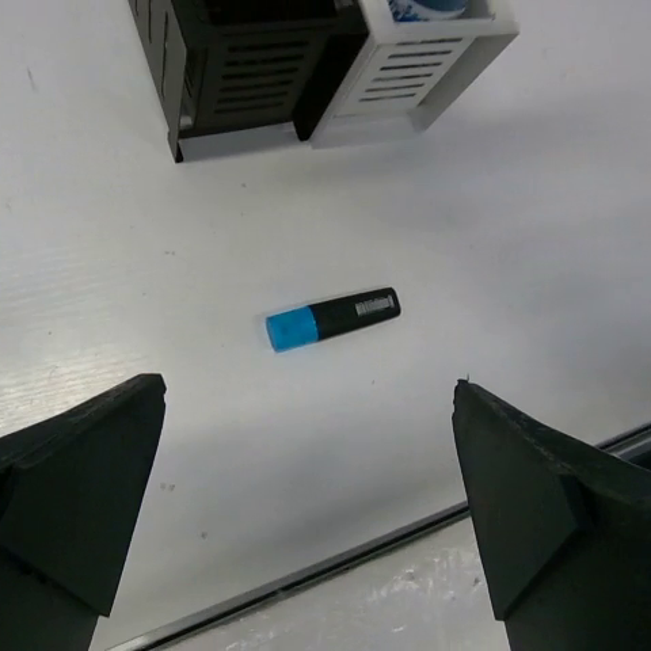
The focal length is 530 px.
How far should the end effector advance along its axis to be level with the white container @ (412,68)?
I'd say 28.9 centimeters.
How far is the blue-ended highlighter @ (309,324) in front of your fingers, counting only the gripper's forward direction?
It's 16.3 centimeters.
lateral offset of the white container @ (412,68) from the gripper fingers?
From here, 6.3 centimeters right.
